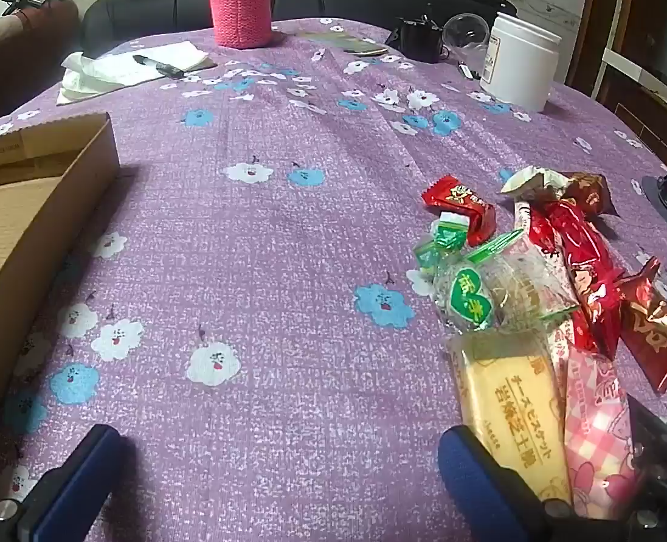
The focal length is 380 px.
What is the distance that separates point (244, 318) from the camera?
136 millimetres

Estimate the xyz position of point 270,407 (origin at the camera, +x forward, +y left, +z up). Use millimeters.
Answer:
(113, 20, -44)

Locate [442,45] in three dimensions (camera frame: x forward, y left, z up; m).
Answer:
(0.453, -0.166, 0.325)

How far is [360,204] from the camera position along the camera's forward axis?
0.625 feet

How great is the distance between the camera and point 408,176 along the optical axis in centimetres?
21.7

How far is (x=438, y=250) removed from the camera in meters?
0.148

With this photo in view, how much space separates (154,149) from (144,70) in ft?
0.754

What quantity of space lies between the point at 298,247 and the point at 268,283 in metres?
0.024

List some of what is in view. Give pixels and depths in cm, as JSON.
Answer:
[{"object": "yellow biscuit pack", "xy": [511, 409], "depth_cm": 10.5}, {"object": "pen", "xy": [170, 71], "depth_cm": 33.9}]

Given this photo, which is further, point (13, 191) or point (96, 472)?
point (13, 191)

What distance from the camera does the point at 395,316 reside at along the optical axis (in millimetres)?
145

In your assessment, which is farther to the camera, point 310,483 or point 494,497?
point 310,483

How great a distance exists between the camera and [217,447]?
0.101 metres

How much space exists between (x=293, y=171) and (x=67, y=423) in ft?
0.558

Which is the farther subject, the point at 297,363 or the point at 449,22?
the point at 449,22

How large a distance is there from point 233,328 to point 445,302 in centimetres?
8.2

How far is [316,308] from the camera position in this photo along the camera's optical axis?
143 millimetres

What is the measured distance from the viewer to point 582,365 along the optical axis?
0.095 metres
